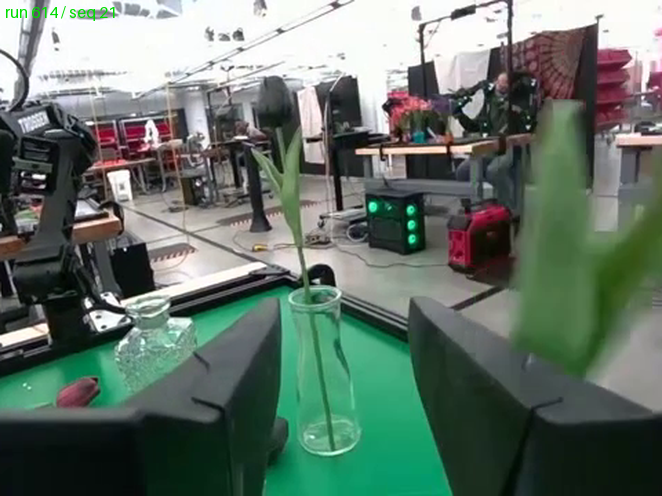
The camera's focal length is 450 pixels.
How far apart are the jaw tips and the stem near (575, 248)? My estimate: 2.1in.
